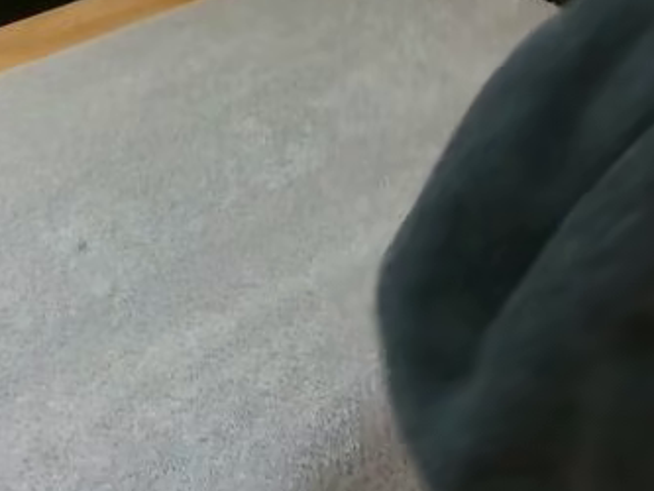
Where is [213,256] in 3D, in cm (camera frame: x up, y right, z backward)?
(-0.5, -5.6, -58.8)

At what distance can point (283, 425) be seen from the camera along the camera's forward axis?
511 millimetres

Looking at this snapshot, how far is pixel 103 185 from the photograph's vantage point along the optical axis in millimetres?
622

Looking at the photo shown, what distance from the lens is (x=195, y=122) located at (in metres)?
0.66

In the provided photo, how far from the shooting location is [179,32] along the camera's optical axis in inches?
28.65

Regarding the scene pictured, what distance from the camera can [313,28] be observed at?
2.435ft

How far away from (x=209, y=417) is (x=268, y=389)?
3.0 cm

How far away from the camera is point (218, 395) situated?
1.713ft

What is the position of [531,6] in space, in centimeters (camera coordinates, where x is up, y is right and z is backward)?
(15.4, 13.2, -78.1)

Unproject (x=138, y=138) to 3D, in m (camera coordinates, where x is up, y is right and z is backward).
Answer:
(0.057, -0.101, -0.650)

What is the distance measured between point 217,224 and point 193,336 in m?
0.08

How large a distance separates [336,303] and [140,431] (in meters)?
0.12

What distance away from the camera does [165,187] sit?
62.3 cm

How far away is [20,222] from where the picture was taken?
0.60 metres

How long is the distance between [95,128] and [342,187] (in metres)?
0.14

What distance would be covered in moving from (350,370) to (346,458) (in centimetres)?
5.0

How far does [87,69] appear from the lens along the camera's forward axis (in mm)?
692

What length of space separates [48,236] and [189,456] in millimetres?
155
